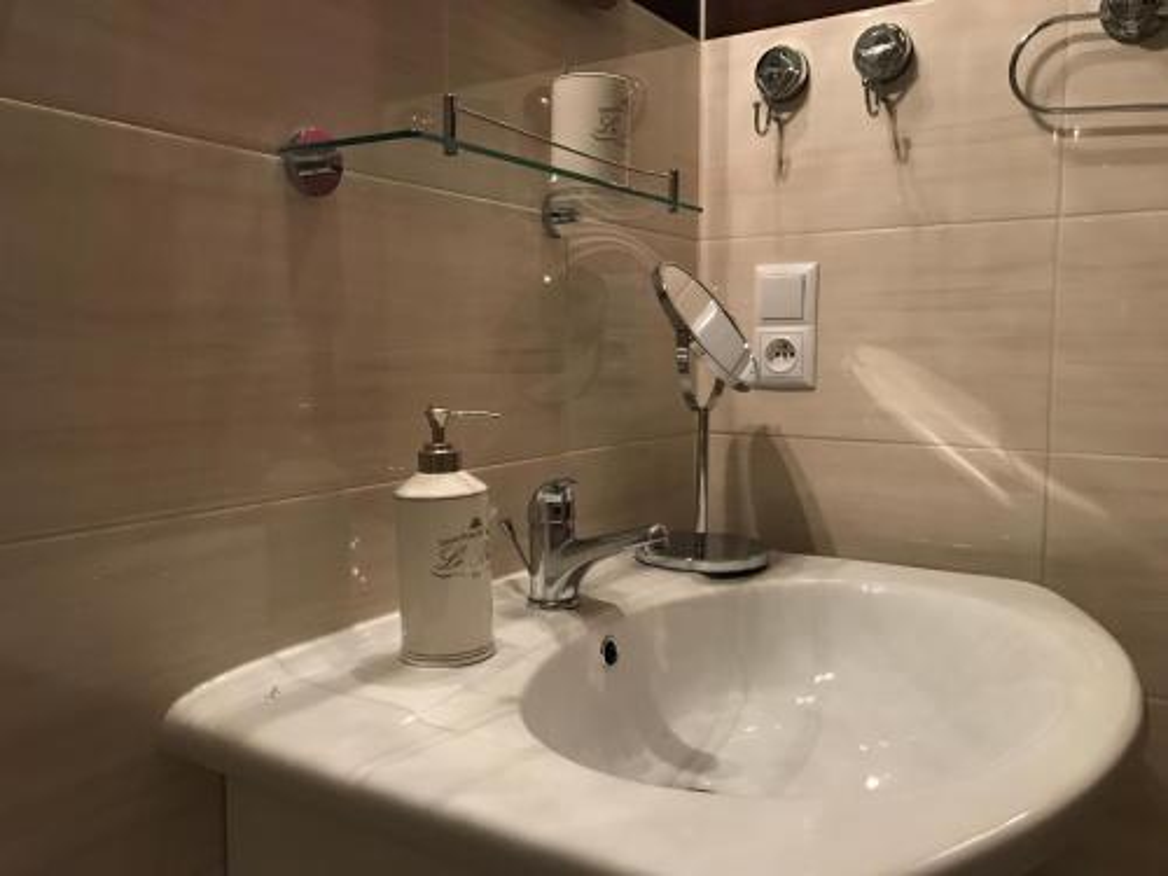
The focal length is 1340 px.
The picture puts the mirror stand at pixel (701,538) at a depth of 1335 millimetres.
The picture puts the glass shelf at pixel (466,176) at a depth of 1067 millimetres.
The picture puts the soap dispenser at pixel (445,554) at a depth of 960 millimetres.
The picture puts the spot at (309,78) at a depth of 974 millimetres.
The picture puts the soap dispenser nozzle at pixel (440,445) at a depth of 985 millimetres.
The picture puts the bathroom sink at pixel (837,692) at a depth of 1214 millimetres.
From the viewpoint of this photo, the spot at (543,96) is 1166 millimetres away.
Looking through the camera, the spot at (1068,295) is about 1241 millimetres away.
